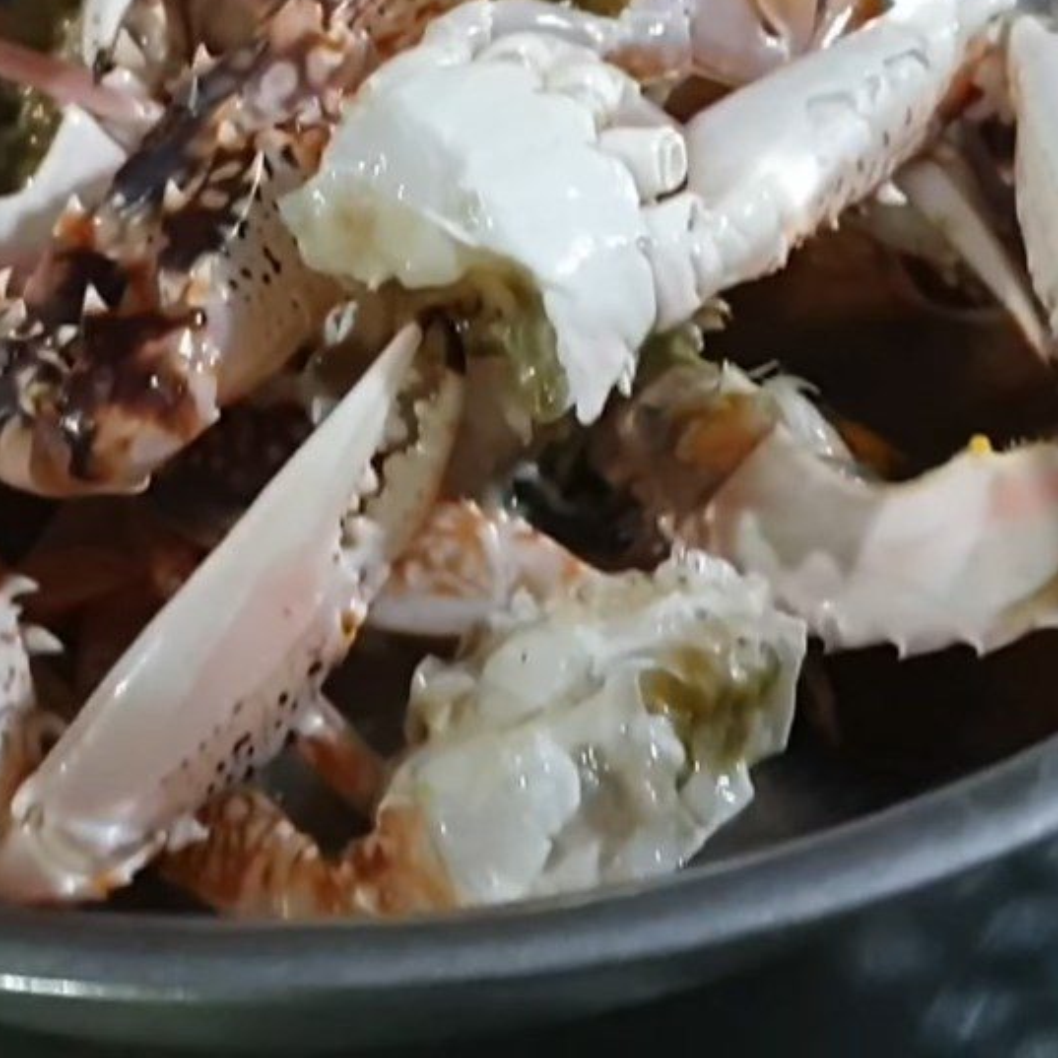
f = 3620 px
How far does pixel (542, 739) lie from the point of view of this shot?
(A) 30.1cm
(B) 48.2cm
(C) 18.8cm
(B)
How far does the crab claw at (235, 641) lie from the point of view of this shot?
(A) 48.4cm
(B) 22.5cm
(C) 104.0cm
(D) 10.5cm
(A)
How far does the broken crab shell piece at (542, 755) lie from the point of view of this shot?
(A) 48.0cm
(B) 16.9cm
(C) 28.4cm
(A)
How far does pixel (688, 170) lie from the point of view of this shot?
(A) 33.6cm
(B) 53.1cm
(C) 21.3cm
(B)
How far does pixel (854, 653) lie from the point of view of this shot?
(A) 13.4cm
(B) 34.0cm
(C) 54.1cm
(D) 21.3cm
(C)
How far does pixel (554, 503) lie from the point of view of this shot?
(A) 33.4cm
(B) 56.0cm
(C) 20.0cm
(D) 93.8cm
(B)
